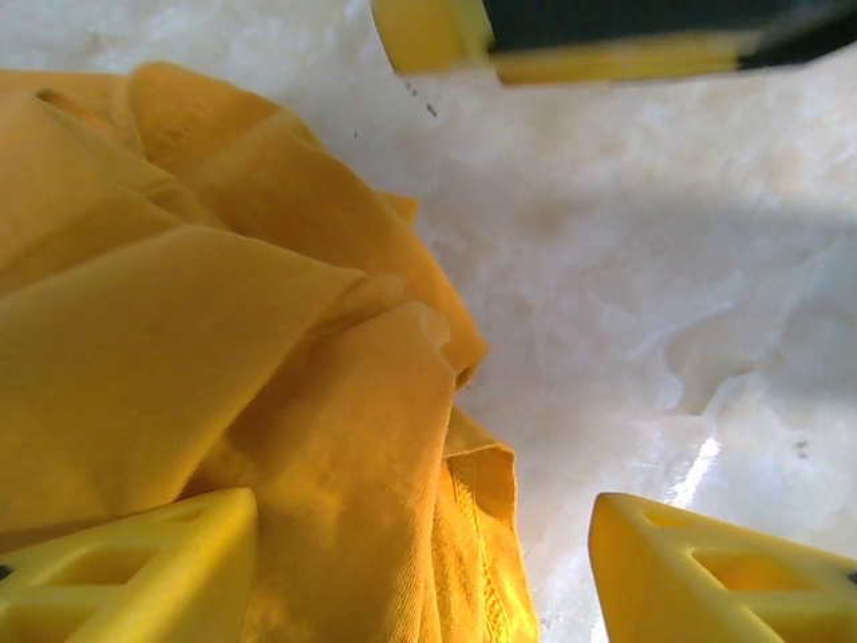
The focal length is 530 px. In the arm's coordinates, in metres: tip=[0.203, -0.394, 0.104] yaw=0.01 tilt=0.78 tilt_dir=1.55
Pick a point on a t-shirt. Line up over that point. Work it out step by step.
T-shirt: pixel (335, 402)
Going straight down, the gripper lands at: (423, 517)
Offset right in the picture: about -0.017 m
Offset up in the picture: about 0.020 m
Picture right, in the arm's axes = (cos(yaw), sin(yaw)) = (cos(0.01), sin(0.01)) = (1.000, 0.010)
Picture up, in the arm's axes = (-sin(yaw), cos(yaw)) = (-0.010, 1.000)
Move = offset right * picture right + offset up * picture up = -0.017 * (1.000, 0.010) + 0.020 * (-0.010, 1.000) = (-0.017, 0.020) m
New position = tip + move = (0.203, -0.394) + (-0.017, 0.020) = (0.186, -0.374) m
Length of the move = sqrt((-0.017)^2 + 0.020^2) = 0.026 m
Already lined up (within 0.02 m)? 0.026 >= 0.02, so no
